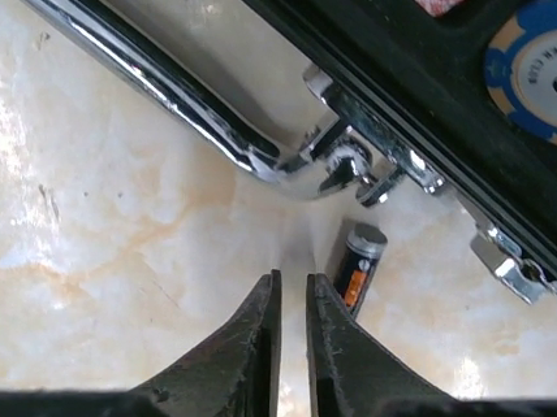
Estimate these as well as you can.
Q: Do you think point (293,33) or point (233,86) is closer to the camera? Reply in plain English.
A: That's point (293,33).
Q: Camera-to-point (448,68) range? (in millimeters) No need to be exact. Reply in plain English.
A: The depth is 106 millimetres.
Q: Straight-line distance, point (293,33) to point (233,86)? (in millimeters) No need to be exact. Reply in plain English.
A: The distance is about 44 millimetres.
Q: Which of these two is further from the camera: point (135,35), point (410,260)? Reply in plain English.
A: Point (410,260), I'd say.
Q: How far away does point (115,69) sit from the point where this was shot? (in millimeters) No need to be exact. Reply in plain English.
A: Somewhere near 127 millimetres.
Q: What depth does the camera see point (33,177) at? (in millimeters) No need to be exact. Reply in plain English.
A: Depth: 147 millimetres.
